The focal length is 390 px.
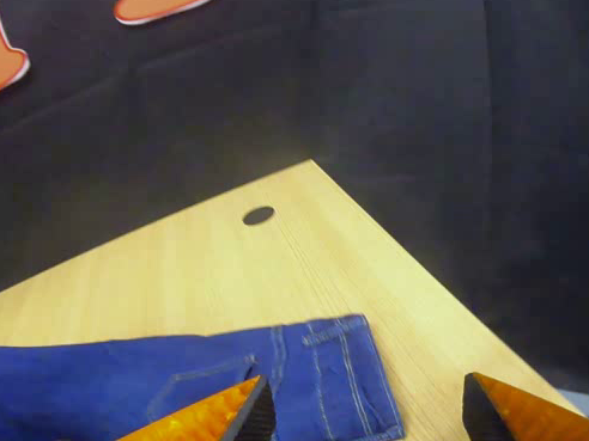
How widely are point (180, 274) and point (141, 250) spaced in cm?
13.8

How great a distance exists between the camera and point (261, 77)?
1.747 ft

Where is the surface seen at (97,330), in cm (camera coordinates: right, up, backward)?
(-29.8, -18.0, -49.7)

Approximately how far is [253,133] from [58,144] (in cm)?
32.0

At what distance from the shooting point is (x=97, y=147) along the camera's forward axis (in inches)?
21.06

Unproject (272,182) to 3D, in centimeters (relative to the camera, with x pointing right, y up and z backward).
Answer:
(-4.2, 8.0, -71.0)

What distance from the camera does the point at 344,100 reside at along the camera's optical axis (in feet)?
1.88

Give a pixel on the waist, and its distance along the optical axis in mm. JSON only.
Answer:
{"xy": [334, 379], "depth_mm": 323}

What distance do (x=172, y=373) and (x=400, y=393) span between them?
24.5cm

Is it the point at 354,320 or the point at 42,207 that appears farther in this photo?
the point at 42,207

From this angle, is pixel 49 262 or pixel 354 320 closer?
pixel 354 320

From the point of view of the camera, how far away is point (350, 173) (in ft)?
2.19

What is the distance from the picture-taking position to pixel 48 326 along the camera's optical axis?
0.54 m

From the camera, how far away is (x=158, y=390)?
0.37 m

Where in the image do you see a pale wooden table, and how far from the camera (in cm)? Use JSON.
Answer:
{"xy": [213, 259], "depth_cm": 56.6}

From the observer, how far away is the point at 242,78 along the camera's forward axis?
0.52m

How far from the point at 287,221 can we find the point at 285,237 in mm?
42

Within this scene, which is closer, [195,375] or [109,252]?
[195,375]

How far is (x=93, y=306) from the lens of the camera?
21.68 inches
